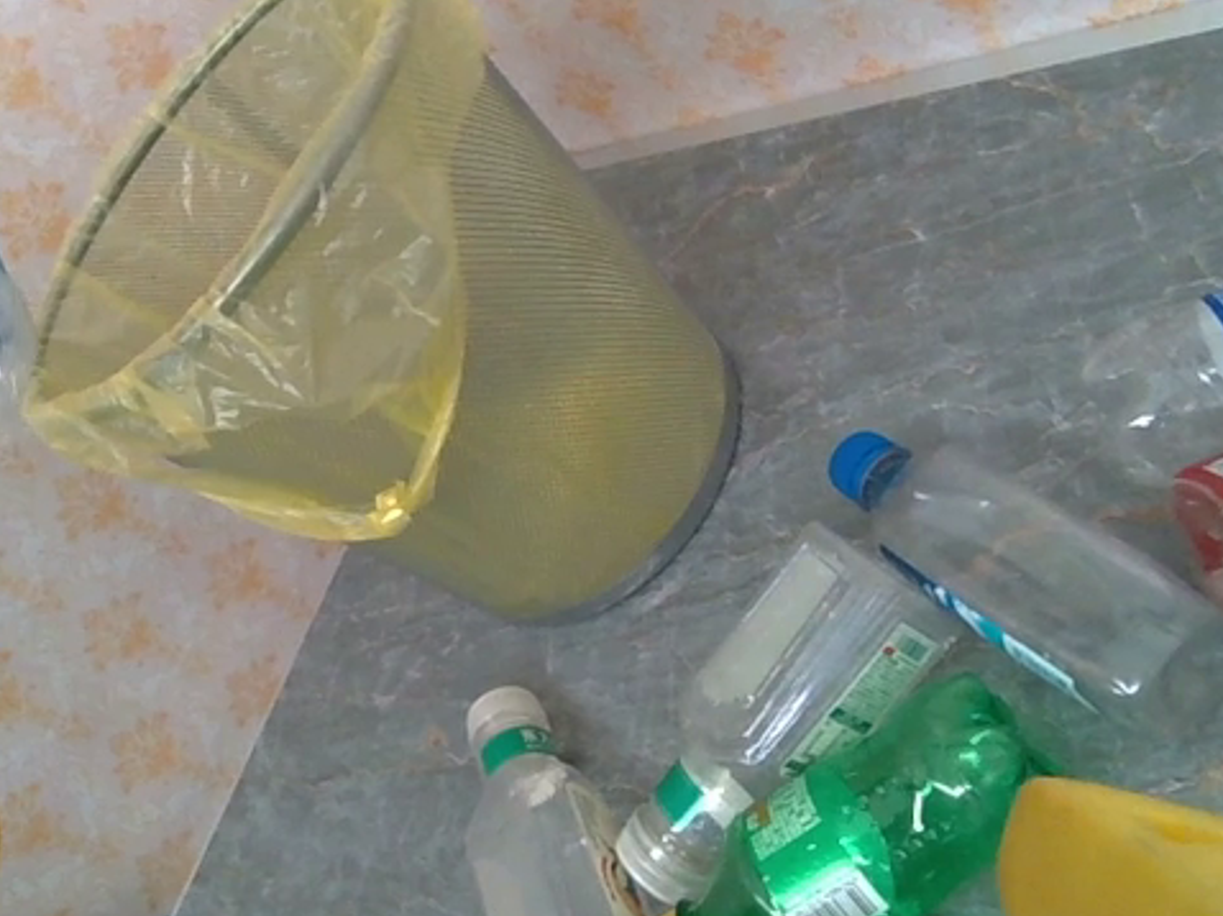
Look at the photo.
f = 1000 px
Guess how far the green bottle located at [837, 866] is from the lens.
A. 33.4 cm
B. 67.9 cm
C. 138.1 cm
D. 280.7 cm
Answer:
A
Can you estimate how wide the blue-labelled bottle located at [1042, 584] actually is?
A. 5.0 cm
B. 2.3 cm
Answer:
A
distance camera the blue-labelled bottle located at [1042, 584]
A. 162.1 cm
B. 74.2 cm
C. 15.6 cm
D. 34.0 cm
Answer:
D
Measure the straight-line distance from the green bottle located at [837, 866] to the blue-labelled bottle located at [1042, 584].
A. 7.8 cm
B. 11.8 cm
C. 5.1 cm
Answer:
B
